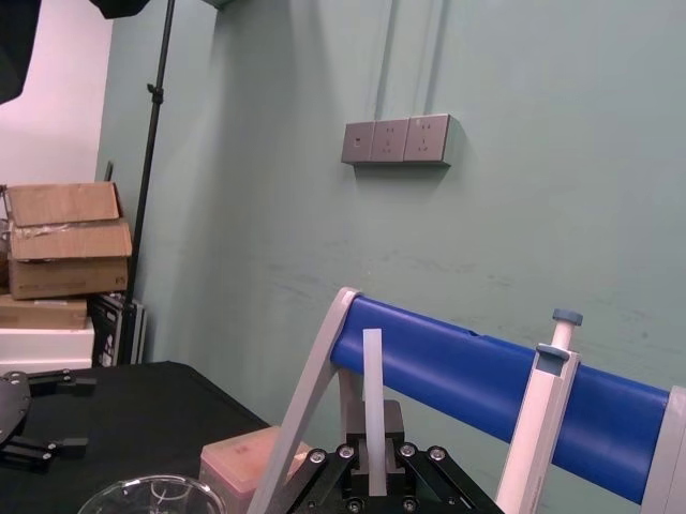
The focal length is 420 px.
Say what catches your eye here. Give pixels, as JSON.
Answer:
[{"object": "stirring rod", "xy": [373, 407]}]

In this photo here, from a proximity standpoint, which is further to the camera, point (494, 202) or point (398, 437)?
point (494, 202)

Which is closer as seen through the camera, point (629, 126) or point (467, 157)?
point (629, 126)

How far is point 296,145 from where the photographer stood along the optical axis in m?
1.14

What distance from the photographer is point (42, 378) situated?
16.51 inches

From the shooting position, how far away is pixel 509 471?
26.2cm

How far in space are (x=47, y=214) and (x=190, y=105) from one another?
70.5 cm

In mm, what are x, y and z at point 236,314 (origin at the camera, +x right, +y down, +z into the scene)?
(-340, 155, 1297)

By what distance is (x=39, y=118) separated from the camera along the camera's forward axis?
2.23 meters

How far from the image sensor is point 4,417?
36.5 cm

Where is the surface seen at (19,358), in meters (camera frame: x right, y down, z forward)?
(-1.203, 0.348, 1.537)

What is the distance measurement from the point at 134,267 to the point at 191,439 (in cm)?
78.5

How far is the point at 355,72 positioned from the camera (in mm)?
995

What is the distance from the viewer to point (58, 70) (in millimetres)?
2246

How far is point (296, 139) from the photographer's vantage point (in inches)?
44.81

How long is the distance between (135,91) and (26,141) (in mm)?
696

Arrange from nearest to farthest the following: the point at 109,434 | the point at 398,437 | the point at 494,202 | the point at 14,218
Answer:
the point at 398,437
the point at 109,434
the point at 494,202
the point at 14,218

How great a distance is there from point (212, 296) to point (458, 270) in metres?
0.91
